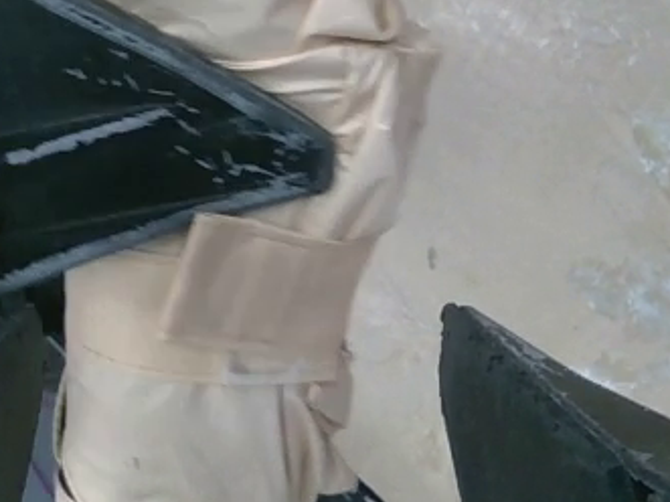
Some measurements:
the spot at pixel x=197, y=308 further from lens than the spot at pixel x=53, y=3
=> yep
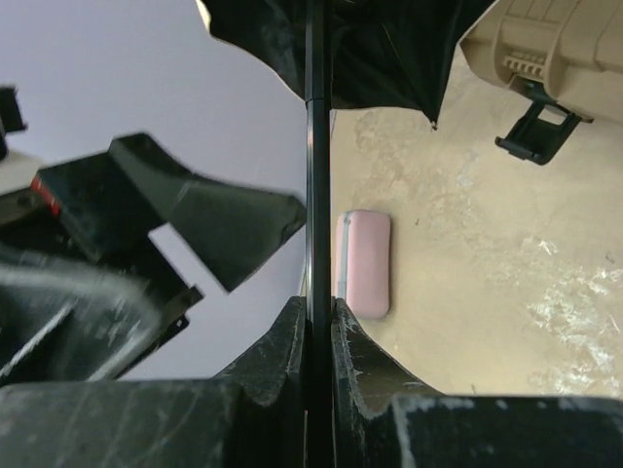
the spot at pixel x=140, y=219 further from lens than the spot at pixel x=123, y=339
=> yep
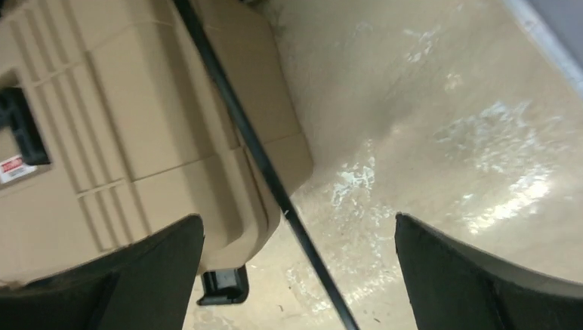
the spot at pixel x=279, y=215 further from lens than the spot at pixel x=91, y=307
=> yep
